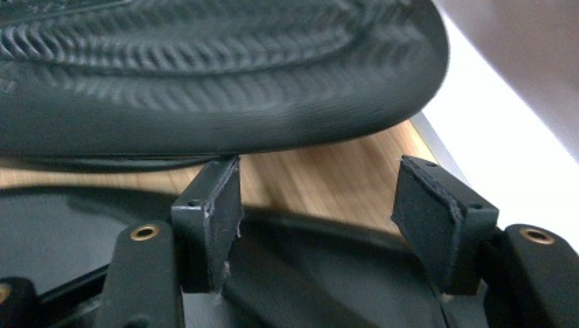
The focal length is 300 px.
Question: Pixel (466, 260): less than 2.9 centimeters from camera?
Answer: No

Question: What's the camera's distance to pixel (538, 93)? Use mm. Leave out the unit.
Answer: 178

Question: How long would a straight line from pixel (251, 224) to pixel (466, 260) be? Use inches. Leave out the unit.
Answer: 3.5

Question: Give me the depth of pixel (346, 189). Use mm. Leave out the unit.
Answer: 156

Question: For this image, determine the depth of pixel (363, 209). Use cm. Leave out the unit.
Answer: 15.3

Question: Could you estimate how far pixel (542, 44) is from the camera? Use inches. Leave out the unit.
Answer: 7.6

